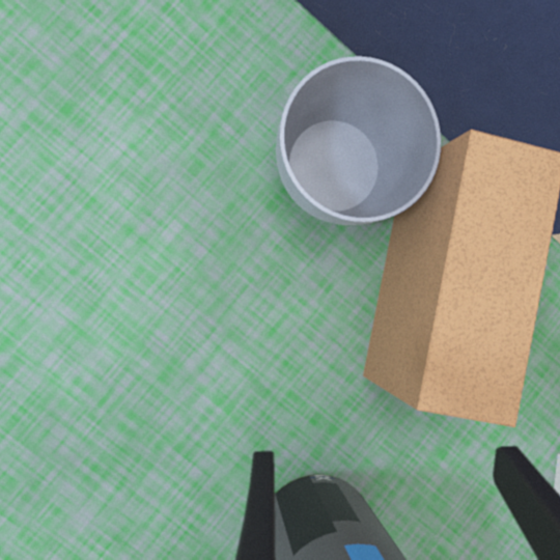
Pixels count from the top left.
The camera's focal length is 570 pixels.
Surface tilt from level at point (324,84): 85°
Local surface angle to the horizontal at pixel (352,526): 90°
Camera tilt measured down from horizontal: 83°
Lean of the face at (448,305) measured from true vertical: 90°
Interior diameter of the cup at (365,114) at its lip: 0.072 meters
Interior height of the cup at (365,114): 0.060 meters
